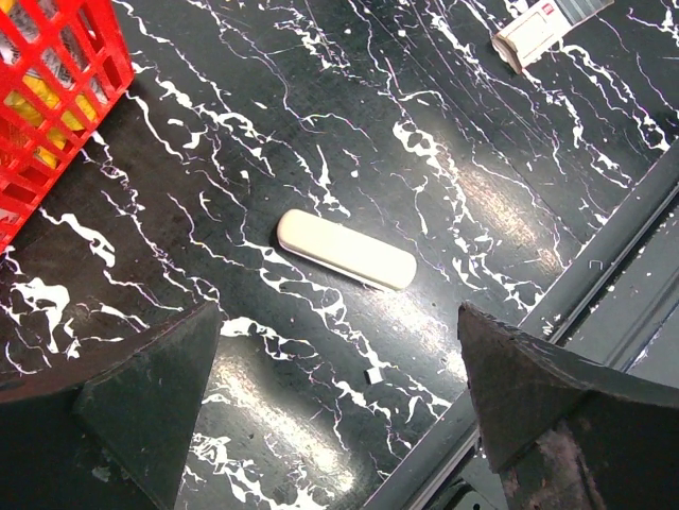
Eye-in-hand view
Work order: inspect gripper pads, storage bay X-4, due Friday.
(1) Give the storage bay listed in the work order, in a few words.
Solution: Bay X-4
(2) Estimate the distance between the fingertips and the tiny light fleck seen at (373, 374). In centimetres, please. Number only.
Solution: 20.7
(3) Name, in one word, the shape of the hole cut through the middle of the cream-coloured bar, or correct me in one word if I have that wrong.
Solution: Holeless
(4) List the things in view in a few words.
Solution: Plastic basket, pale rounded bar, small carton, marbled surface, gripper jaws
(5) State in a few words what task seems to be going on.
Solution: Gripper reaching to pick something up
